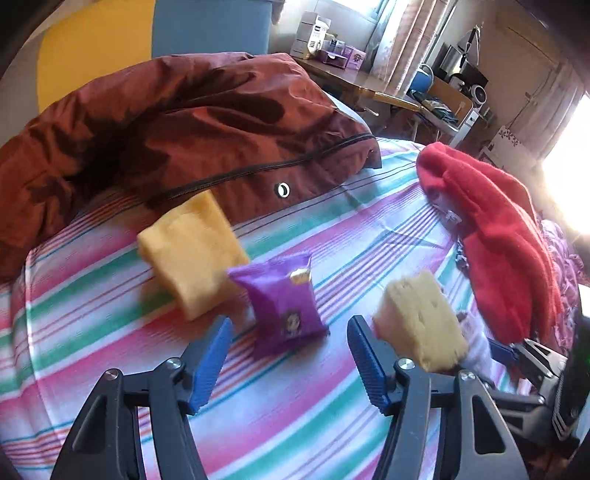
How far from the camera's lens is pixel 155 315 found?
0.133m

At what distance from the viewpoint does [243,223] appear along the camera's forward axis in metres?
0.191

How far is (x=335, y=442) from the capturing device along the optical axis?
115 mm

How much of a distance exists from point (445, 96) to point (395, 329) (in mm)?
2045

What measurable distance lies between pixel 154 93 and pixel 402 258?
28.9 cm

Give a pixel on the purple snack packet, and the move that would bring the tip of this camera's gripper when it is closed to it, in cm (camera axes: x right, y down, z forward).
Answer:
(284, 303), offset (-0.3, -0.9, 0.0)

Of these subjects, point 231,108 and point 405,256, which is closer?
point 231,108

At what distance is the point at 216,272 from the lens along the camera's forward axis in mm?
132

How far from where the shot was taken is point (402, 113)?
85.1 cm

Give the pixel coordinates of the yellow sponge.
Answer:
[420,321]

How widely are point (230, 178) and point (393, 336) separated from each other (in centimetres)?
17.6

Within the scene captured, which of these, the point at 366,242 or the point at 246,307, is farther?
the point at 366,242

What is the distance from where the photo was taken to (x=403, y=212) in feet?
0.847

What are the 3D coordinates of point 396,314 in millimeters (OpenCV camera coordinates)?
(73, 39, 141)

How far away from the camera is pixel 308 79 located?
19.6 centimetres

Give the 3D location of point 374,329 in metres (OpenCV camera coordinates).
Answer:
(0.069, 0.058, 0.169)

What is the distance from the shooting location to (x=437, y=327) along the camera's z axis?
0.135 meters

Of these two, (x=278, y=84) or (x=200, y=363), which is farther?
(x=278, y=84)

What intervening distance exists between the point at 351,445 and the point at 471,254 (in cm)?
27.2
